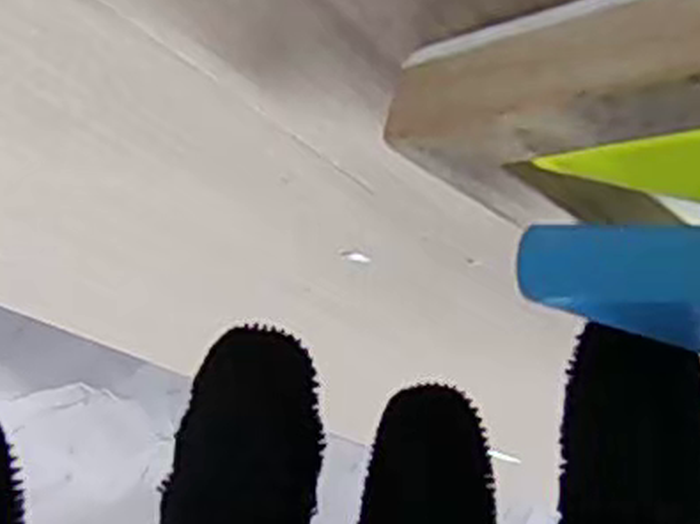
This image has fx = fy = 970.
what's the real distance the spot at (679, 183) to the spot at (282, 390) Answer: Roughly 5.0 centimeters
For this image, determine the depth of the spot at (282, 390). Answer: Roughly 11.5 centimeters
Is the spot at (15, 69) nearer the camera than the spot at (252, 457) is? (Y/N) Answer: N
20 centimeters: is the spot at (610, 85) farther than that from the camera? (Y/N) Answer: N
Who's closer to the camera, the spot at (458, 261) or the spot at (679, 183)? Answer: The spot at (679, 183)
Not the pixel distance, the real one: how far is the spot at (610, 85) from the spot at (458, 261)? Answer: Roughly 10.8 centimeters
